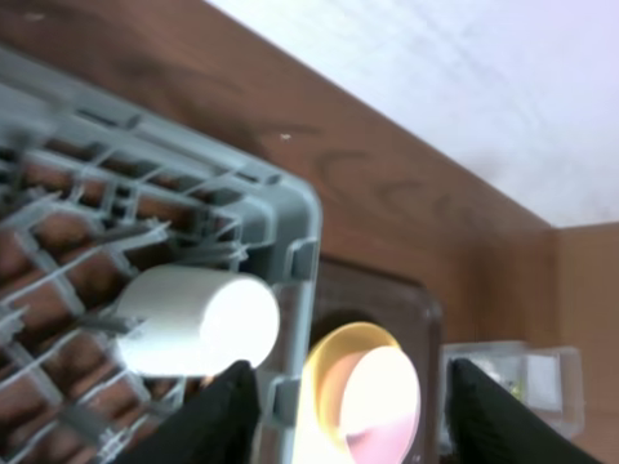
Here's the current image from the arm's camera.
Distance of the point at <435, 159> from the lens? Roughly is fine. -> around 24in
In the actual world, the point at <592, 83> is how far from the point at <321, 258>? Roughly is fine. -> around 14in
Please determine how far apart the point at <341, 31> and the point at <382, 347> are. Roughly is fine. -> around 13in
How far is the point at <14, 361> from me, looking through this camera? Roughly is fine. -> around 10in
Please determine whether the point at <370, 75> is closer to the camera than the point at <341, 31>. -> no
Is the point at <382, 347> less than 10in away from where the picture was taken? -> no
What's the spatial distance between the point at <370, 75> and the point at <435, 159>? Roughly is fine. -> around 8in
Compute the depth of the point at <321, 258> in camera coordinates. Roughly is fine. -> around 17in
